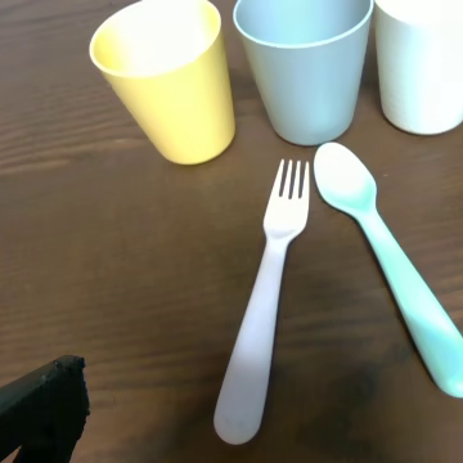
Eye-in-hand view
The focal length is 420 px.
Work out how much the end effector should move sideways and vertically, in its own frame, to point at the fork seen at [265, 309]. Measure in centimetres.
Left: 0.7 cm, down: 6.1 cm.

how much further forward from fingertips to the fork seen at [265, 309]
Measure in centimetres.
10.9 cm.

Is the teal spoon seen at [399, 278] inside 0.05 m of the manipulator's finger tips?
No.

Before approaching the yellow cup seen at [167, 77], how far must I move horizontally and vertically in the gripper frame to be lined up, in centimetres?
Left: 5.9 cm, up: 4.9 cm.

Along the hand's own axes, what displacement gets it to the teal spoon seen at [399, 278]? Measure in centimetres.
Right: 6.1 cm, down: 4.3 cm, forward: 11.1 cm.

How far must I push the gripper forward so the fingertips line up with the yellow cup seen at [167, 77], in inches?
6.3 in.

